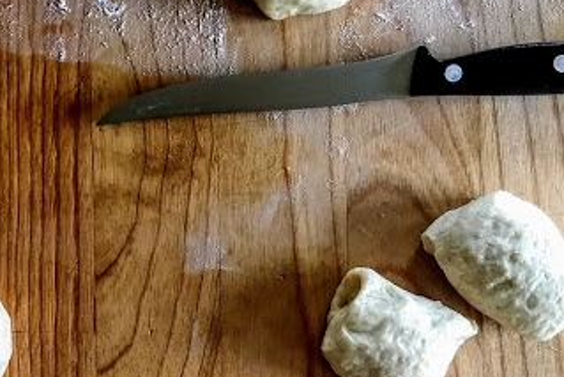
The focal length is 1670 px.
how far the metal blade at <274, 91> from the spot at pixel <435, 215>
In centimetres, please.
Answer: Just about 8.0 cm.
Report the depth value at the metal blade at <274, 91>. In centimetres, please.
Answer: The camera is 65.1 cm from the metal blade at <274, 91>.
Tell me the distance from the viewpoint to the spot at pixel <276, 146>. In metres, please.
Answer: The spot at pixel <276, 146> sits about 0.661 m away.
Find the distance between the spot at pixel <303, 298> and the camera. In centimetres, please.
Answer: Around 66.2 cm.
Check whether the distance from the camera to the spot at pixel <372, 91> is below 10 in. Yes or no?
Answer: no
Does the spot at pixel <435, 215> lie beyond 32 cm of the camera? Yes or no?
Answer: yes
